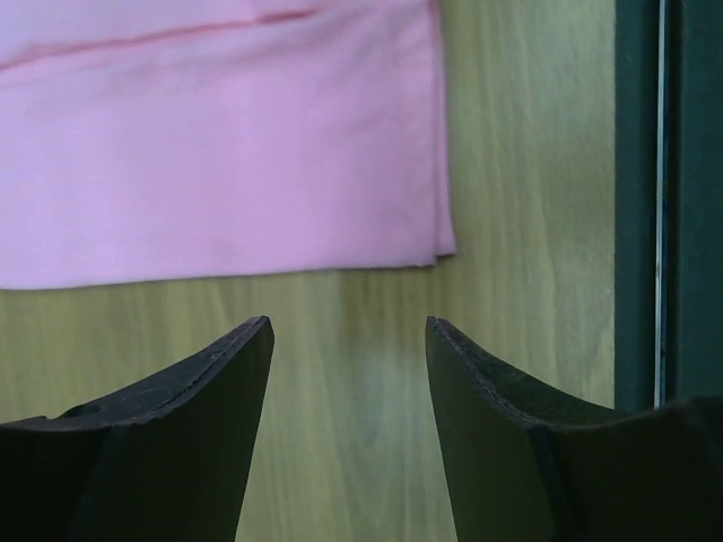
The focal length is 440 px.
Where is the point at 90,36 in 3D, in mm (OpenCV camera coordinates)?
(-139, -122, 222)

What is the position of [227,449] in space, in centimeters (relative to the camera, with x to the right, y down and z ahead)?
(-3.2, 4.0, 10.2)

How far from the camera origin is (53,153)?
23.5 cm

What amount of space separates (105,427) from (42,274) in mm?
239

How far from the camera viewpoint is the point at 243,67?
206mm

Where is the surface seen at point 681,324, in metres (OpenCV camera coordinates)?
(0.128, 0.019, 0.176)

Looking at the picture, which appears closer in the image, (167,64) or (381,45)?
(381,45)

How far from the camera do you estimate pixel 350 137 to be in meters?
0.199

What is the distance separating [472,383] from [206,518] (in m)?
0.060

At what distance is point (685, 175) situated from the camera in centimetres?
17.0

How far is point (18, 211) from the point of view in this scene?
24.5 centimetres

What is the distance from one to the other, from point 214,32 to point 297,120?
60 mm

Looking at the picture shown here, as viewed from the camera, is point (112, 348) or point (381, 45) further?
point (112, 348)

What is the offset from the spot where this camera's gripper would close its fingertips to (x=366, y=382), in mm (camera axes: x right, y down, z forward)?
(7, 34, 61)

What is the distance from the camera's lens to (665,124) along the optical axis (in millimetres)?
171

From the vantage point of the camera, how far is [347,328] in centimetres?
21.0

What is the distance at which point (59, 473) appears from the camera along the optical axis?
0.166 feet

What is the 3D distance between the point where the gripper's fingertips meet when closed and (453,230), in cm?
7.3

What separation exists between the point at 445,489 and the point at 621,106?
18.3 centimetres

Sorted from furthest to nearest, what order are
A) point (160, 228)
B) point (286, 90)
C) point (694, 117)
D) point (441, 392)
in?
point (160, 228)
point (286, 90)
point (694, 117)
point (441, 392)

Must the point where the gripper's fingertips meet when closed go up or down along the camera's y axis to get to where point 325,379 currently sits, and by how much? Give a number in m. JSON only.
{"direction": "down", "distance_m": 0.034}

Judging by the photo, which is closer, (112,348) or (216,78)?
(216,78)

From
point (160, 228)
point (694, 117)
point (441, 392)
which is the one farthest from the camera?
point (160, 228)

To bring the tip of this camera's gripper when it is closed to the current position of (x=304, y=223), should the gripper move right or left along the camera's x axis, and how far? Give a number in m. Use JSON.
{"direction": "left", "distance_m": 0.022}

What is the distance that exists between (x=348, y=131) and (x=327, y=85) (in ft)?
0.076

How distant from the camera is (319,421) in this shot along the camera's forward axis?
21.8 cm

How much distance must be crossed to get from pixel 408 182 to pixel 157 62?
13.9cm
